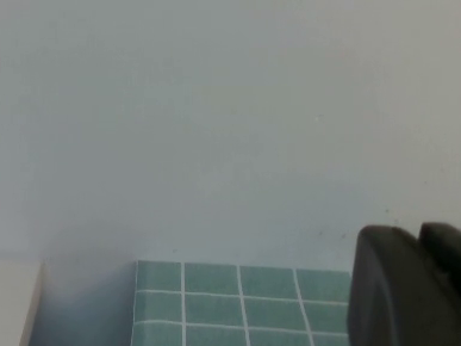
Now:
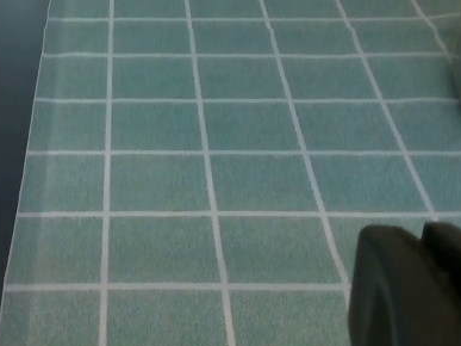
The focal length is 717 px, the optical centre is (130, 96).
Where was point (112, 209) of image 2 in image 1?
out of view
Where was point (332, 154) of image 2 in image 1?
out of view
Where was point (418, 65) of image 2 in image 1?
out of view
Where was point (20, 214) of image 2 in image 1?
out of view
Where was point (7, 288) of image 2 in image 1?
out of view
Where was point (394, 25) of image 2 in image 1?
out of view
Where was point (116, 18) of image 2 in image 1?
out of view
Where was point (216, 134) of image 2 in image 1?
out of view
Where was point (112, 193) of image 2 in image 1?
out of view
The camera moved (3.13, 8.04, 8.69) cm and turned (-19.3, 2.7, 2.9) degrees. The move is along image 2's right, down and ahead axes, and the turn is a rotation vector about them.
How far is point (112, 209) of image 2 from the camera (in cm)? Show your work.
In image 1: out of view, so can't triangulate
Depth by eye ≈ 33.7 cm
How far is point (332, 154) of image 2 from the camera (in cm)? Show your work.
In image 1: out of view, so can't triangulate
Depth by eye ≈ 36.3 cm
